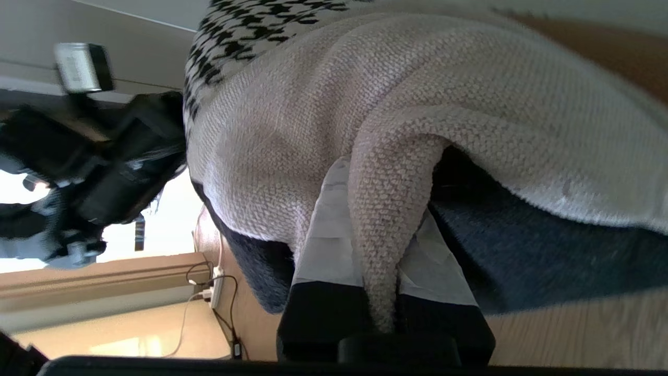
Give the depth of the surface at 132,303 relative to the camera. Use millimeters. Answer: Approximately 1512 mm.
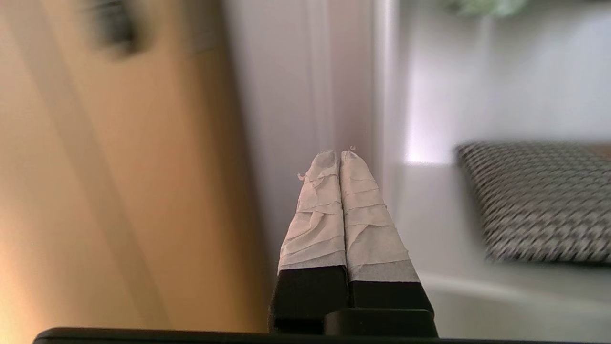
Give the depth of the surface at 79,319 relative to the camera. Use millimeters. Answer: Approximately 453 mm.
